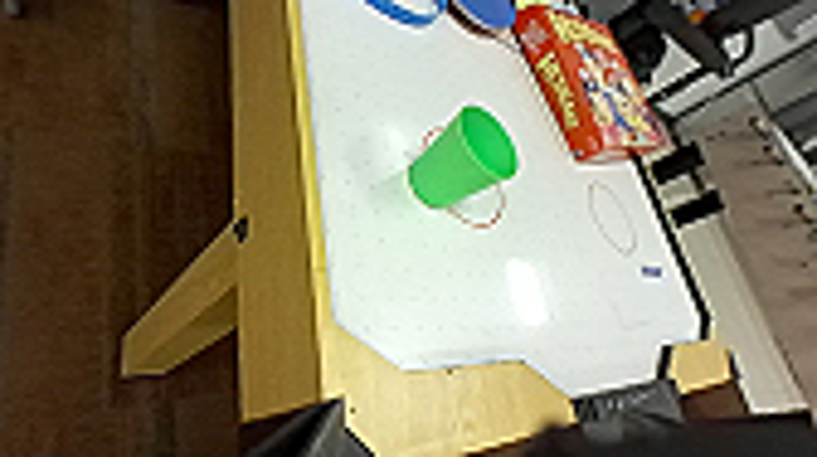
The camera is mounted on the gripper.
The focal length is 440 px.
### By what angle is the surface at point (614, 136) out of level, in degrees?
7 degrees

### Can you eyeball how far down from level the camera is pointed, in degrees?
43 degrees

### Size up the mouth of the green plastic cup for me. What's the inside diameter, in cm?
7.7 centimetres

